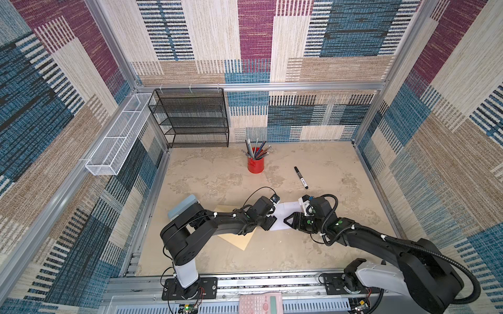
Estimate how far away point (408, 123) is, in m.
0.841
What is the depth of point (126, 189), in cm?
88.3
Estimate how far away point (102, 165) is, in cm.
69.8
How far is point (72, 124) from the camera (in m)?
0.621
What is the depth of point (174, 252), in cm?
46.5
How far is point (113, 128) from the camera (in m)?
0.754
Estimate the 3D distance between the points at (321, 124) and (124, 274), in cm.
122.0
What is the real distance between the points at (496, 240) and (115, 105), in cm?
134.8
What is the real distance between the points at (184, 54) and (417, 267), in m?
1.031
